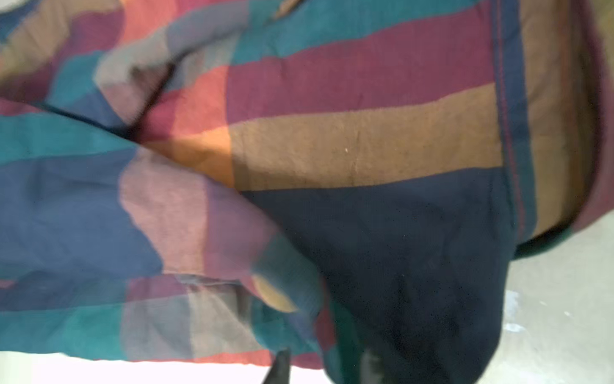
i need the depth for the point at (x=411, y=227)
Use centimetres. The depth is 13.0 centimetres.
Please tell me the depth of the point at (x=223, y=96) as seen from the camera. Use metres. Approximately 0.175 metres.
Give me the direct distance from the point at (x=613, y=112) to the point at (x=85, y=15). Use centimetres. Roughly 31.9 centimetres in a straight line.
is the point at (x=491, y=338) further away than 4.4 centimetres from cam Yes.
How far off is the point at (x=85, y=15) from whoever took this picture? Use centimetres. Estimated at 22.7 centimetres.
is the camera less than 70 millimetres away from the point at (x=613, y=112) No.
